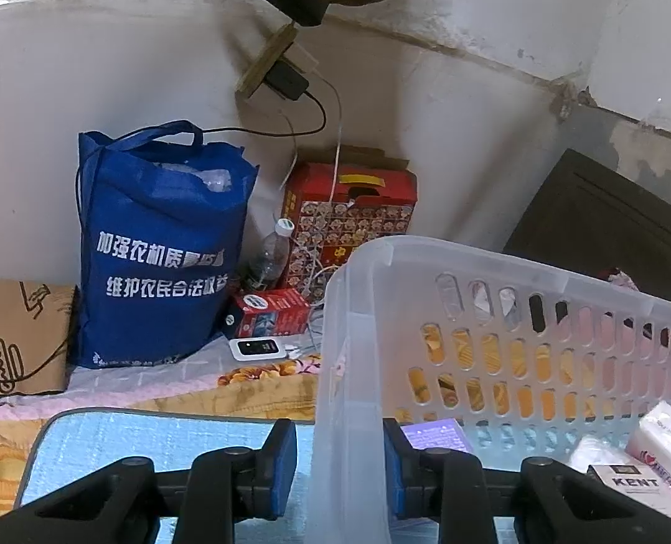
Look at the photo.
**What's the camera's distance to pixel (533, 181)?
[A] 214.2 cm
[B] 114.6 cm**
[B] 114.6 cm

**Is pixel (160, 358) nearer than 100 cm to the camera or not?
[A] Yes
[B] No**
[A] Yes

**If you measured straight from pixel (387, 89) to pixel (160, 358) with a ruler, what would you get?
[A] 105.9 cm
[B] 61.8 cm
[C] 181.4 cm**
[B] 61.8 cm

**Of pixel (309, 96) and pixel (406, 123), which sits deeper in the scene?
[A] pixel (406, 123)
[B] pixel (309, 96)**
[A] pixel (406, 123)

**Estimate the real-world distance between pixel (533, 181) and pixel (309, 96).
[A] 69.6 cm
[B] 125.7 cm
[C] 226.9 cm
[D] 409.5 cm**
[A] 69.6 cm

**Give me the range from the camera to pixel (320, 48).
[A] 129.2 cm
[B] 40.3 cm
[C] 72.2 cm
[D] 22.5 cm**
[C] 72.2 cm

**How distant is pixel (89, 384) from pixel (406, 123)?
[A] 140.5 cm
[B] 73.5 cm
[C] 268.7 cm
[D] 513.9 cm**
[B] 73.5 cm

**Is pixel (387, 89) more distant from the camera than 50 cm?
[A] Yes
[B] No**
[A] Yes

